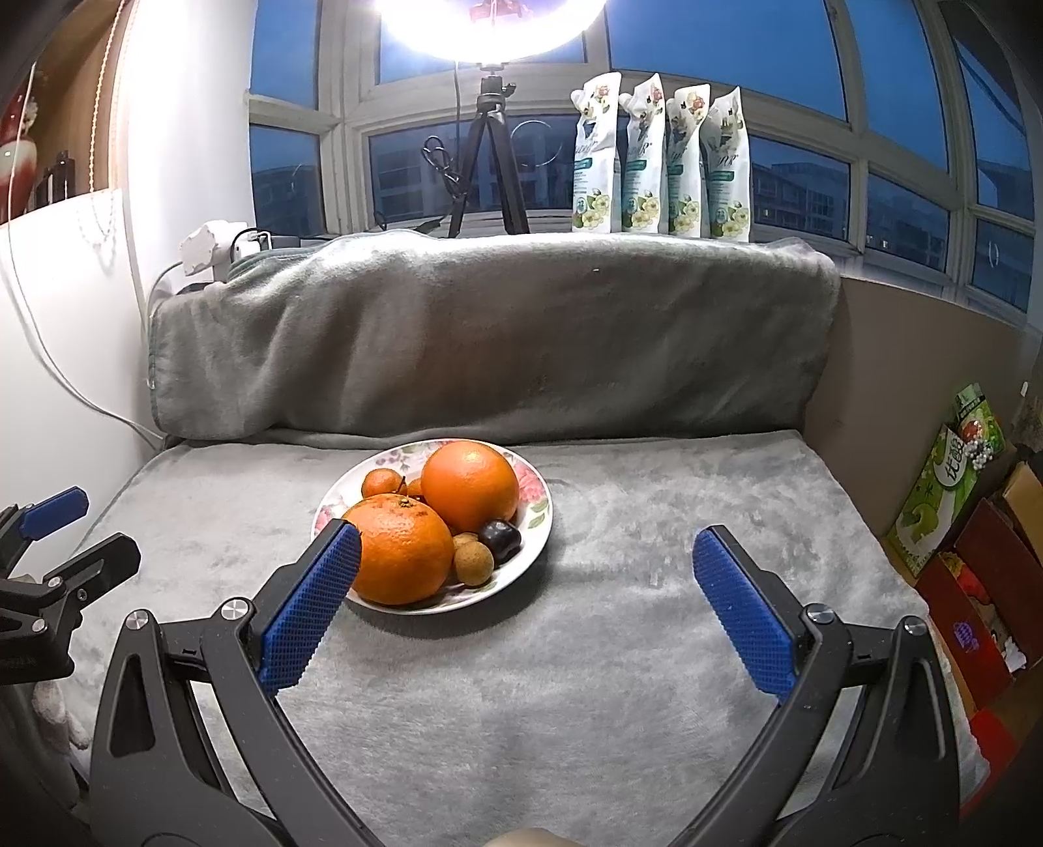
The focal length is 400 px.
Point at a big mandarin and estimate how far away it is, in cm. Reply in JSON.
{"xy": [469, 483], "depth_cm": 25.7}
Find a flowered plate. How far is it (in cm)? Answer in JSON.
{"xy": [534, 516], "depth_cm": 27.4}
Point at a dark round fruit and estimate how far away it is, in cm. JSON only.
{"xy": [497, 536], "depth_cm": 24.3}
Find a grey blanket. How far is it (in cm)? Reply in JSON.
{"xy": [588, 704], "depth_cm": 16.7}
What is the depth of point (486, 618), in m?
0.222
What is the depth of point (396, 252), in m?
0.326
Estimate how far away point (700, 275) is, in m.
0.312
